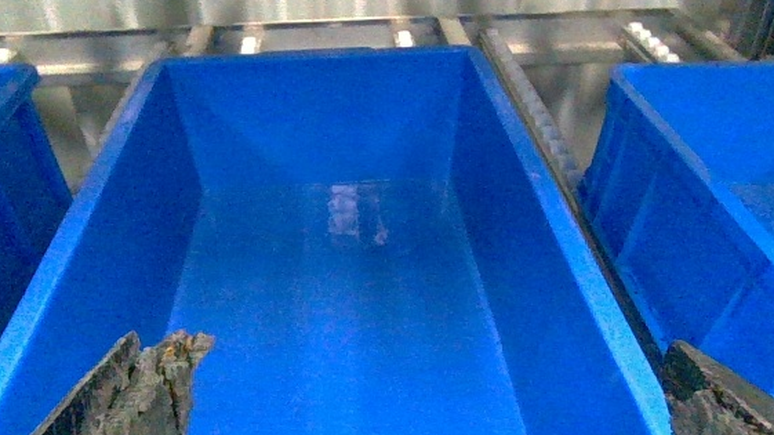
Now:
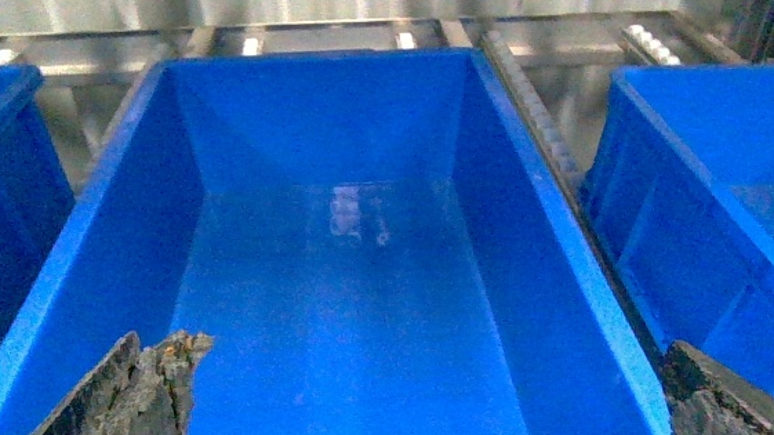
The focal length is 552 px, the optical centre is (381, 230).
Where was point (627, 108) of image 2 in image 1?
[625, 106]
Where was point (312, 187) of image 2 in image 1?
[310, 185]
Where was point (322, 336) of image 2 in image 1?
[320, 335]
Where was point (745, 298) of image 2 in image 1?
[744, 297]
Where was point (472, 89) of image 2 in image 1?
[470, 87]
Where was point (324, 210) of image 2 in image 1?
[322, 209]
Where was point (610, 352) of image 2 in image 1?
[608, 351]
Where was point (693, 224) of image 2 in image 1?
[692, 222]
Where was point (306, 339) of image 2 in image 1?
[305, 338]
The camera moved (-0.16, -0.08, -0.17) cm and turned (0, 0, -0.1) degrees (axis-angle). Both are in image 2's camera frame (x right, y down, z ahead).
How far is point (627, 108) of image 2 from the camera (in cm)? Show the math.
Match in image 1: (625, 106)
Lens distortion: small
Corrected for the turn = (625, 106) rotated by (0, 0, 0.1) degrees = (625, 106)
Disparity in x = 625 - 627 = -2 px, too small to triangulate
Estimated depth ≈ 55.2 cm
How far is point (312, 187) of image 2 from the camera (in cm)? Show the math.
Match in image 1: (310, 185)
Lens distortion: small
Corrected for the turn = (310, 185) rotated by (0, 0, 0.1) degrees = (310, 185)
Disparity in x = 310 - 312 = -2 px, too small to triangulate
Estimated depth ≈ 72.5 cm
